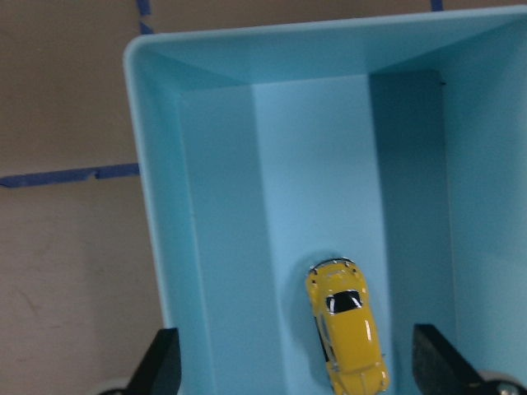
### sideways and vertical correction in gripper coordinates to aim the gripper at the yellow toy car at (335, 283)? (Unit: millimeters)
Go 42 mm to the right and 24 mm down.

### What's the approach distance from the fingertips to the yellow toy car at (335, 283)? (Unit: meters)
It's 0.135 m.

